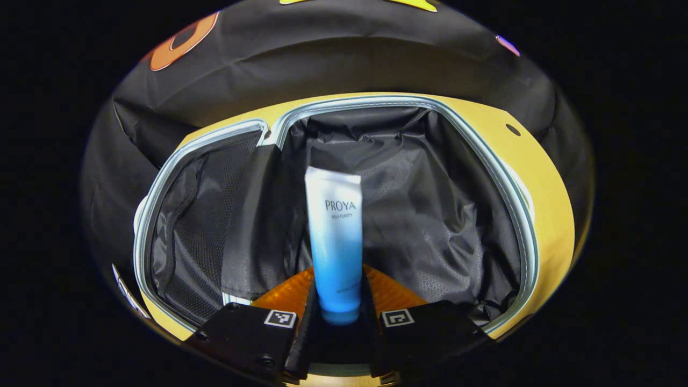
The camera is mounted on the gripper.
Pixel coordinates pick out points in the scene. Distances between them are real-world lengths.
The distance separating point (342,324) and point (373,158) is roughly 193 mm.
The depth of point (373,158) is 201 mm.
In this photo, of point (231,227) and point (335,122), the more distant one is point (335,122).
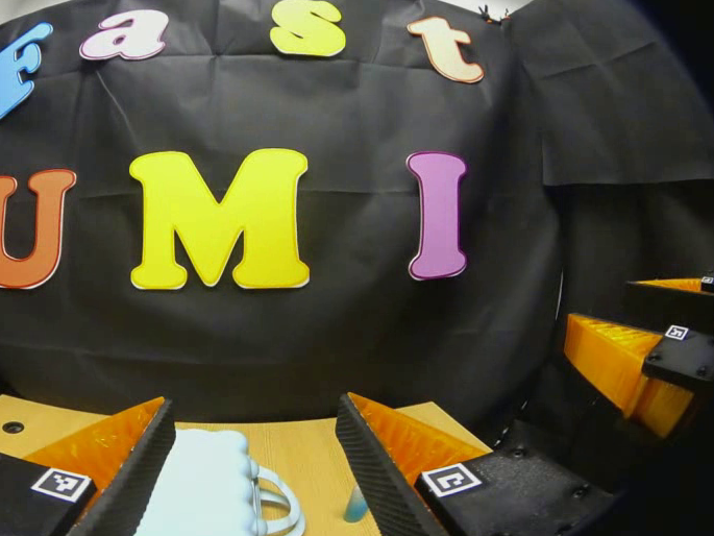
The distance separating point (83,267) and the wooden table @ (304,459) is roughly 584 mm.
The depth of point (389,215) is 650 mm.
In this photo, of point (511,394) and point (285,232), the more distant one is point (511,394).
